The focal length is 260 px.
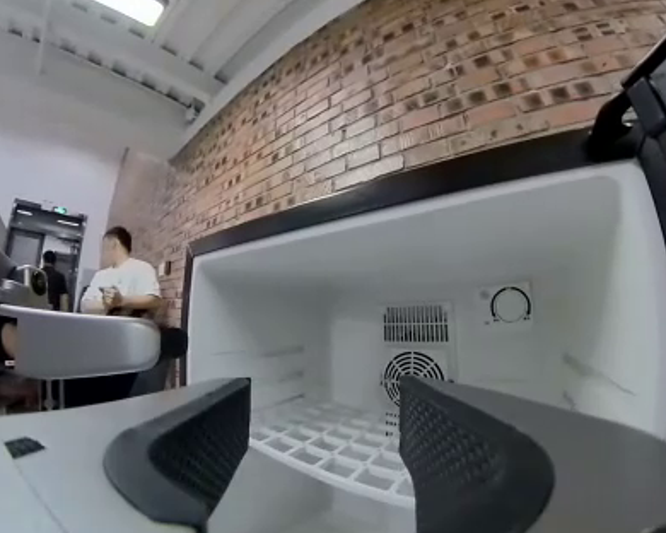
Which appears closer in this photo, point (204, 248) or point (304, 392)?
point (204, 248)

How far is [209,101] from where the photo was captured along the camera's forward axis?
1.720 meters

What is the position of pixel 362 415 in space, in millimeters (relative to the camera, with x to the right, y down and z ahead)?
(42, 210, 337)

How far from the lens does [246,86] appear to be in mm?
1361

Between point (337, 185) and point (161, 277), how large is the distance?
160.4 cm

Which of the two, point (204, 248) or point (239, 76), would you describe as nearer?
point (204, 248)

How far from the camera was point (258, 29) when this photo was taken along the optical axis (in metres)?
1.329

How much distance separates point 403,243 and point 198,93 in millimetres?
2287

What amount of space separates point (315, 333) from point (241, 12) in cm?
200.6

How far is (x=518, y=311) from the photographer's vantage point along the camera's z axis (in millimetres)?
273

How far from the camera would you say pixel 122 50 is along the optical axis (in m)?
1.100

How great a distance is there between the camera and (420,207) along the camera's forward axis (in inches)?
5.59

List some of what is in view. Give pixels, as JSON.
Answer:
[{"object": "bare wire shelf", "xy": [333, 441]}]

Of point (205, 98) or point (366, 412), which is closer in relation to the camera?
point (366, 412)

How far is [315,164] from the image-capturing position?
0.887 metres

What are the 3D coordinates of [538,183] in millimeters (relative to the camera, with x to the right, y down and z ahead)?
(103, -39, 105)

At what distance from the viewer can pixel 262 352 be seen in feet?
1.128

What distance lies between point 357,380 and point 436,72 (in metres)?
0.854
